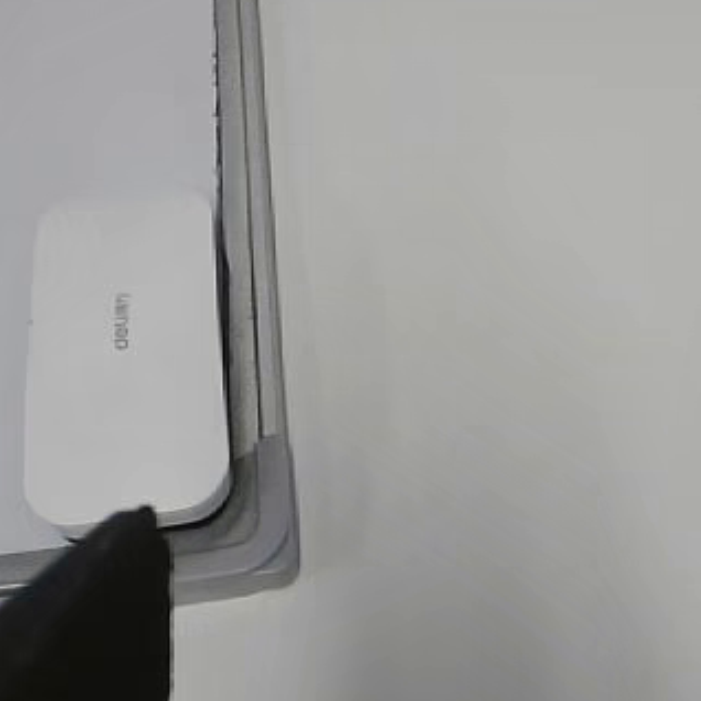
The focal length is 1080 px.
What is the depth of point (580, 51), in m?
0.501
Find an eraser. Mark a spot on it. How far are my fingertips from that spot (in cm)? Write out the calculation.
Where the fingertips would meet: pixel (450, 577), depth ≈ 12.1 cm
Eraser: pixel (122, 362), depth ≈ 35.7 cm
Ahead = object depth − fingertip depth = 35.7 − 12.1 = 23.6 cm
Right of the fingertips ≈ -11.0 cm
Down from the fingertips ≈ -2.1 cm
Distance = √(ahead² + right² + down²) = √(23.6² + (-11.0)² + (-2.1)²) = 26.1 cm
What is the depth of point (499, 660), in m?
0.336
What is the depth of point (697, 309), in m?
0.418
